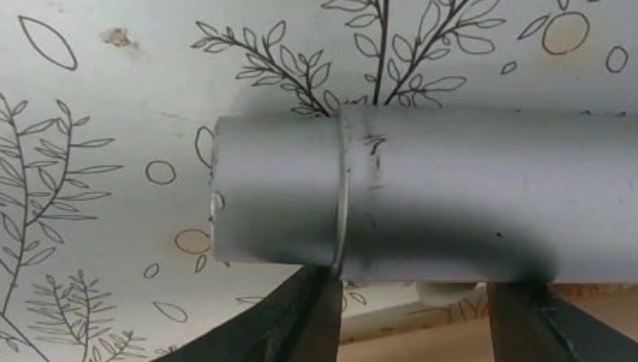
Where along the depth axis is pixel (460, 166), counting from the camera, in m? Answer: ~0.099 meters
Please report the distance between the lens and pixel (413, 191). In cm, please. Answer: ~9.8 centimeters
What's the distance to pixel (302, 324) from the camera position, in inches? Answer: ~4.0 inches
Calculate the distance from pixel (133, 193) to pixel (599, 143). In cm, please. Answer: ~9.0 centimeters
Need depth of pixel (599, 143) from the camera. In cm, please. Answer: ~10.1 centimeters
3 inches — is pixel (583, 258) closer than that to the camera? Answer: no
